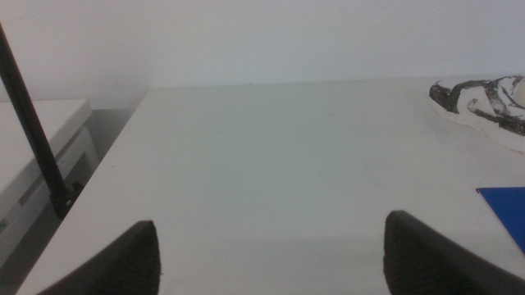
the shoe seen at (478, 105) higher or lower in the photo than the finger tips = higher
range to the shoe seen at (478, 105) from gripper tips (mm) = 424
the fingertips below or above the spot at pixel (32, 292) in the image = above
